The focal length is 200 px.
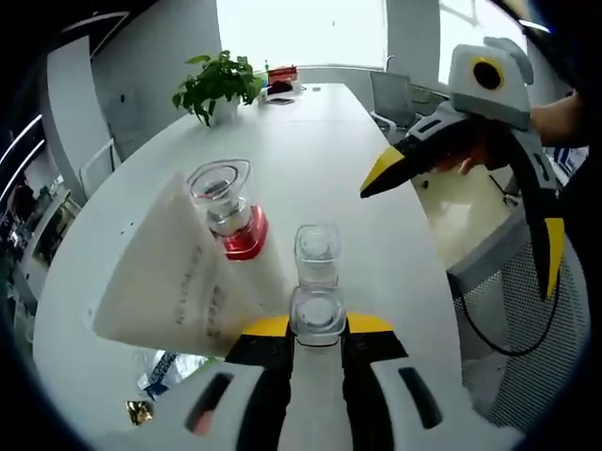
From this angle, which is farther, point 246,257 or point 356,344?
point 246,257

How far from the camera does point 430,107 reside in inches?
56.38

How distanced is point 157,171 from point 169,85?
232.8 cm

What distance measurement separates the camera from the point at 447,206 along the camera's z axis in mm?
1361

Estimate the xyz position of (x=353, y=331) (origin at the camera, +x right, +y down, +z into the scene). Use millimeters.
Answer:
(23, 50, 82)

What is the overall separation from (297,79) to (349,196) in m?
1.324

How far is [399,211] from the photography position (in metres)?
0.298

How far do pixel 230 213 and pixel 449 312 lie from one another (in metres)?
0.258

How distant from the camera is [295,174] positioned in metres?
0.384

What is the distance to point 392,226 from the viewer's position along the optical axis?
27.7cm

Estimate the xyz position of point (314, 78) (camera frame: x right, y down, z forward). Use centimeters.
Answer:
(10.6, -155.9, 169.5)

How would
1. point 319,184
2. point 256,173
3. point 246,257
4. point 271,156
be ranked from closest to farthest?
1. point 246,257
2. point 319,184
3. point 256,173
4. point 271,156

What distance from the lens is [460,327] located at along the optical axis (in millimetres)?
171

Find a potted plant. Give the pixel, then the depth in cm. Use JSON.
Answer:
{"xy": [218, 85], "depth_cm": 55.7}

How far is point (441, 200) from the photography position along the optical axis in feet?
4.626

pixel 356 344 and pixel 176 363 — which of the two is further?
pixel 176 363

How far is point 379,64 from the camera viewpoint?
1.515 metres

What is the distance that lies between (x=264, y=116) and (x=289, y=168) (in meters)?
0.466
